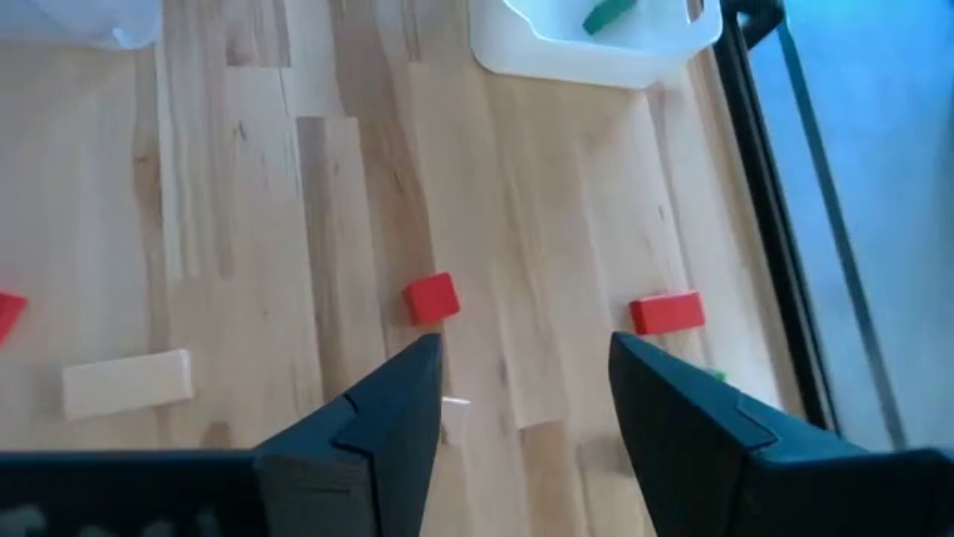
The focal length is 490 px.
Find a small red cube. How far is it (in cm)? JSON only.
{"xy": [433, 299], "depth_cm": 32.7}
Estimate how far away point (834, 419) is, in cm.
42.6
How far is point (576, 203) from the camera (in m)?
0.41
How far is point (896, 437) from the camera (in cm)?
160.1
